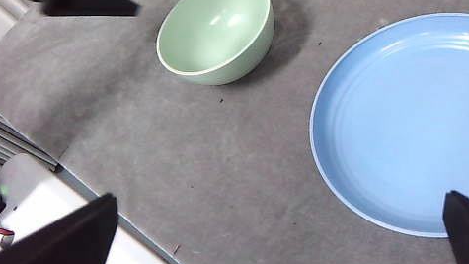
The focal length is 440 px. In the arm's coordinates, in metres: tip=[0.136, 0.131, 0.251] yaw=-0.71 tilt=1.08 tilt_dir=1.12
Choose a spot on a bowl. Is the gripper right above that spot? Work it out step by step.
Bowl: at (215, 28)
Spot straight below the gripper: below the image
Gap right in the image ≈ -0.181 m
Gap up in the image ≈ 0.343 m
Image right, in the arm's axes = (cos(yaw), sin(yaw)) = (cos(-0.71), sin(-0.71)) = (0.758, -0.652)
Image up, in the arm's axes = (-sin(yaw), cos(yaw)) = (0.652, 0.758)
Move = gap right × image right + gap up × image up = -0.181 × (0.758, -0.652) + 0.343 × (0.652, 0.758) = (0.086, 0.378) m
Target = tip + move = (0.136, 0.131) + (0.086, 0.378) = (0.222, 0.509) m
Distance to move = √(0.086² + 0.378²) = 0.388 m
Lined up (within 0.02 m)? 0.388 ≥ 0.02, so no
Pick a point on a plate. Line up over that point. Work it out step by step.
Plate: at (445, 121)
Spot straight below the gripper: below the image
Gap right in the image ≈ 0.045 m
Gap up in the image ≈ 0.160 m
Image right, in the arm's axes = (cos(yaw), sin(yaw)) = (cos(-0.71), sin(-0.71)) = (0.758, -0.652)
Image up, in the arm's axes = (-sin(yaw), cos(yaw)) = (0.652, 0.758)
Move = gap right × image right + gap up × image up = 0.045 × (0.758, -0.652) + 0.160 × (0.652, 0.758) = (0.138, 0.092) m
Target = tip + move = (0.136, 0.131) + (0.138, 0.092) = (0.274, 0.223) m
Distance to move = √(0.138² + 0.092²) = 0.166 m
Lined up before moving (within 0.02 m)? 0.166 ≥ 0.02, so no
